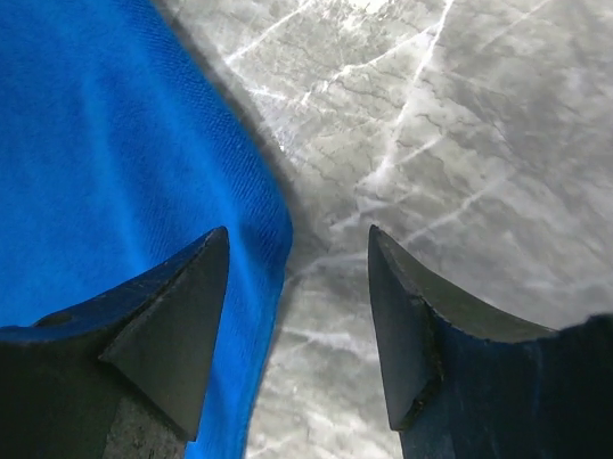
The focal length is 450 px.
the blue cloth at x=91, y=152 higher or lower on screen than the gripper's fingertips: Higher.
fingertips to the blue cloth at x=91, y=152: 94 mm.
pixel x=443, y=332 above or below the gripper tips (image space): Below.
